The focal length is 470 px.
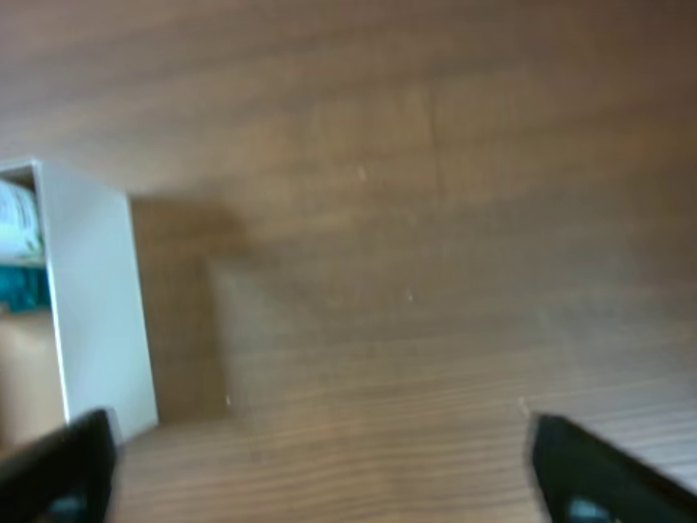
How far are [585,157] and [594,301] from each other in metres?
0.108

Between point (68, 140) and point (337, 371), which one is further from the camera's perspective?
point (68, 140)

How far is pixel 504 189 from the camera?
359 mm

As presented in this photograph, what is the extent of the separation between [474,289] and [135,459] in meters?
0.291

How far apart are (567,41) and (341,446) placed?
355 mm

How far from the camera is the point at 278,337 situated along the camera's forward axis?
14.20 inches

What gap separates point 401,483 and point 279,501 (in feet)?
0.302

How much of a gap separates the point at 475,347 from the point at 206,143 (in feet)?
0.870

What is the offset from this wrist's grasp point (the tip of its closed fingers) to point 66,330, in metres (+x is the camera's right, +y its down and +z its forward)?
(-0.164, 0.006, 0.178)

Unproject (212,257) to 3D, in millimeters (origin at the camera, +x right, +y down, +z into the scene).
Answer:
(-108, -3, 371)

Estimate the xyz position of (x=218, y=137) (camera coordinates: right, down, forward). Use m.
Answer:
(-0.106, -0.101, 0.380)

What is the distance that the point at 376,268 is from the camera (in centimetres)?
36.0

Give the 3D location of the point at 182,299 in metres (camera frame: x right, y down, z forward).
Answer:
(-0.132, 0.031, 0.369)

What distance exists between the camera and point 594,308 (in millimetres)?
346

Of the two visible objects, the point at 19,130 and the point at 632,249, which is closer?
the point at 632,249

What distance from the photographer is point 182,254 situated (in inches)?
14.67

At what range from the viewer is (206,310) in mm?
367

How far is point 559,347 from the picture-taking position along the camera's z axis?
34.5 cm

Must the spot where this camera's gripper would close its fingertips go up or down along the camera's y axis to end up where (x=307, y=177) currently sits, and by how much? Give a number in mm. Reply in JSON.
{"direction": "up", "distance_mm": 100}

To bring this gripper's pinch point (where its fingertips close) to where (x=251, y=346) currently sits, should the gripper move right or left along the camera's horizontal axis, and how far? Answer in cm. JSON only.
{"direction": "left", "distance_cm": 7.2}

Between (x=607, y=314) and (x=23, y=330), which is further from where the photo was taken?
(x=23, y=330)

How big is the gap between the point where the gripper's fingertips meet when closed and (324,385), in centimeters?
26.7

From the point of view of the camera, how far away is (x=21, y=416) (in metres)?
0.370

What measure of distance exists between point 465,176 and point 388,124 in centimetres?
7.3

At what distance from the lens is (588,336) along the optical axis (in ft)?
1.130
